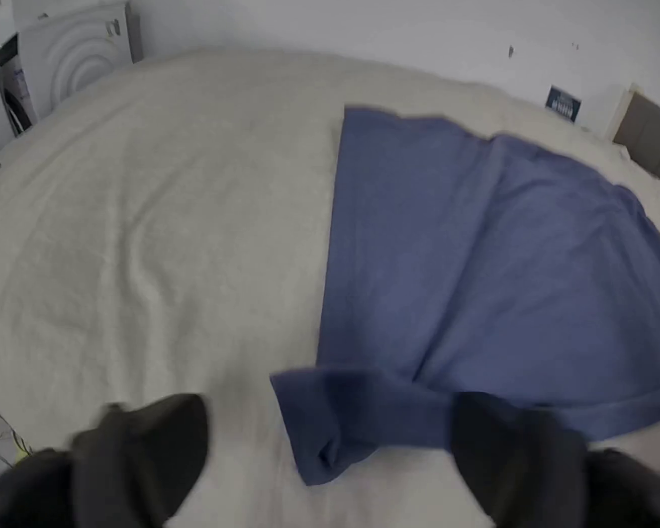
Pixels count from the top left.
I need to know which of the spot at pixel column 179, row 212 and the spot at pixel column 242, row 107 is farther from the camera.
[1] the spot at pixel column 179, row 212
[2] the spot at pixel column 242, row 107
[2] the spot at pixel column 242, row 107
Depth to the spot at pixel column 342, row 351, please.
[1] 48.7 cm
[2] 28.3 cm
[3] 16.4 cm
[3] 16.4 cm
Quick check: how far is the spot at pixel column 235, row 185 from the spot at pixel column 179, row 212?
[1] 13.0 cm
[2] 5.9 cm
[2] 5.9 cm
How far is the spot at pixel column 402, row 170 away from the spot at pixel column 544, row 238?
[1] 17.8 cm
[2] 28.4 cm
[1] 17.8 cm
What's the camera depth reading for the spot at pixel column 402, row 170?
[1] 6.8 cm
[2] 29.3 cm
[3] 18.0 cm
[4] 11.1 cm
[2] 29.3 cm
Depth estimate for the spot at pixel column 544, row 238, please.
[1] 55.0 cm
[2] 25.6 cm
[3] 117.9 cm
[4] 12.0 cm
[2] 25.6 cm
